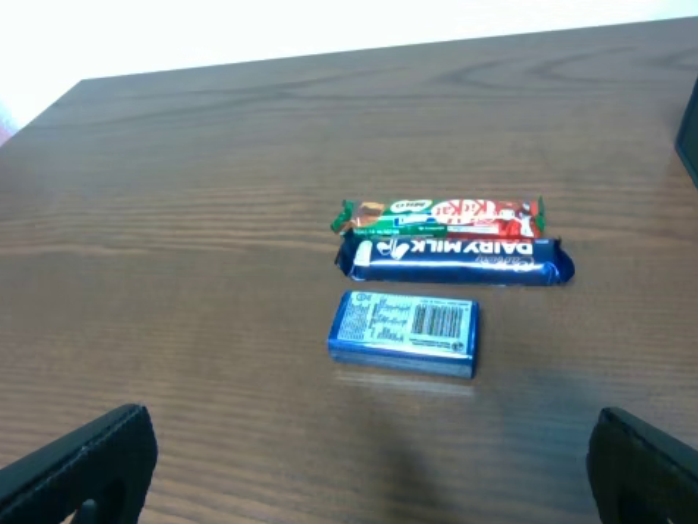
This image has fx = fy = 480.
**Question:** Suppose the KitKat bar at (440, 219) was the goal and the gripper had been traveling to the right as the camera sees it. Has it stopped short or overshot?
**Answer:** stopped short

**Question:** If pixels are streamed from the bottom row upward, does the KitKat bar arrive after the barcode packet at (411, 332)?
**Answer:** yes

